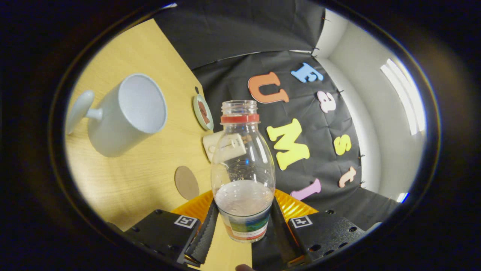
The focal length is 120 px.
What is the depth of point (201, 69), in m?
0.834
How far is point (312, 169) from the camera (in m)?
0.830
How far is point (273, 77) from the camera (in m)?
0.885
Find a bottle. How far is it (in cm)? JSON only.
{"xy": [242, 172], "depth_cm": 9.2}
